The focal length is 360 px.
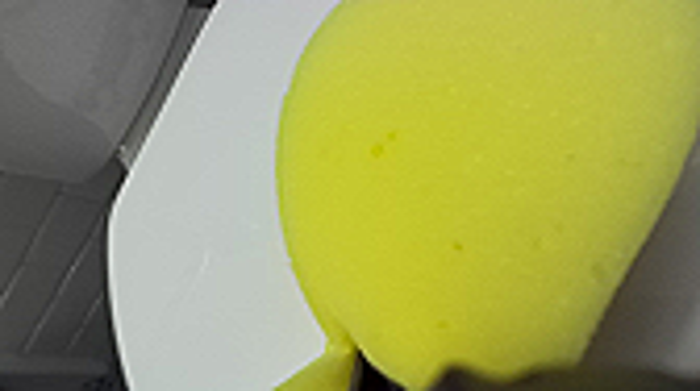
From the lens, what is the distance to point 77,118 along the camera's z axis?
393 mm

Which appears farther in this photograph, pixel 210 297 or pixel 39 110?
pixel 39 110

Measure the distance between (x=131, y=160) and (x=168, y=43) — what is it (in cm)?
14.6

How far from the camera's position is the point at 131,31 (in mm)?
382

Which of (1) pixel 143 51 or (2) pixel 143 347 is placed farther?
(1) pixel 143 51

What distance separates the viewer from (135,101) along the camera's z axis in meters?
0.42

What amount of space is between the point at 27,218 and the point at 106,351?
38.6 centimetres

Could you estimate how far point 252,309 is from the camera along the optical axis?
0.22 metres

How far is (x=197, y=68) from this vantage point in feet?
1.02

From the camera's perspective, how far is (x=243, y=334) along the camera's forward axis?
21.5cm

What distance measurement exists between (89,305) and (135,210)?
1.843ft

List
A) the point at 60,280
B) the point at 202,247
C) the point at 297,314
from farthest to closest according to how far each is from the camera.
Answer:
1. the point at 60,280
2. the point at 202,247
3. the point at 297,314

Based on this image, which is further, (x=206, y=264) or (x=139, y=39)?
(x=139, y=39)

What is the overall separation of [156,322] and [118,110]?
0.882 feet

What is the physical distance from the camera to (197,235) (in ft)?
0.86

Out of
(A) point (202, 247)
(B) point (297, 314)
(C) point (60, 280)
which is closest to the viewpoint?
(B) point (297, 314)

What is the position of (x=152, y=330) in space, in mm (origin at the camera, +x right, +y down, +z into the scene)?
(-138, 97, 265)

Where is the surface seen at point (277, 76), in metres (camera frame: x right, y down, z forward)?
(-0.043, -0.083, 0.248)

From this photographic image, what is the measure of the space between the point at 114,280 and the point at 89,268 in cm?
48.1

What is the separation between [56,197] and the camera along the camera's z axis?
0.59 m

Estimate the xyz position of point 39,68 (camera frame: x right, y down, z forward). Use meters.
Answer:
(-0.289, -0.125, 0.347)

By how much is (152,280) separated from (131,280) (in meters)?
0.03

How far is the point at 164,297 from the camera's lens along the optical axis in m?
0.27
